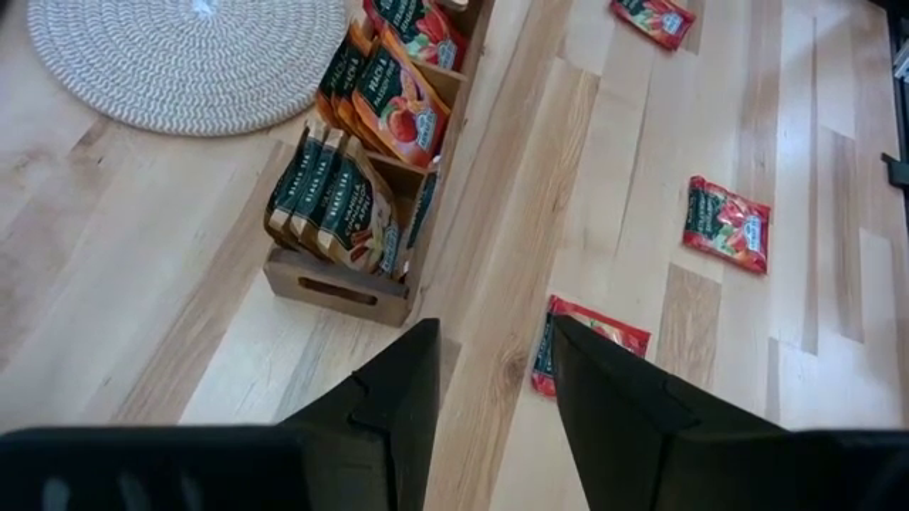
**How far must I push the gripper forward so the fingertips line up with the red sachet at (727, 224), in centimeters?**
25.9 cm

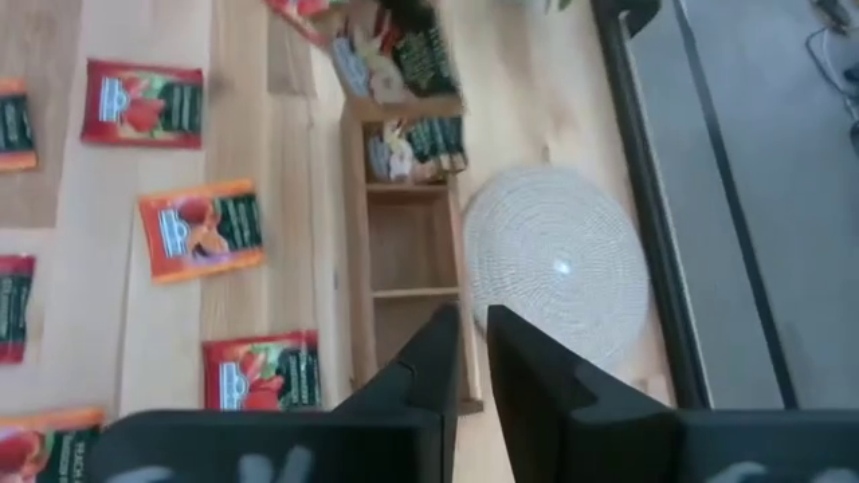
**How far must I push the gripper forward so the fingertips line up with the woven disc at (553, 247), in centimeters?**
27.2 cm

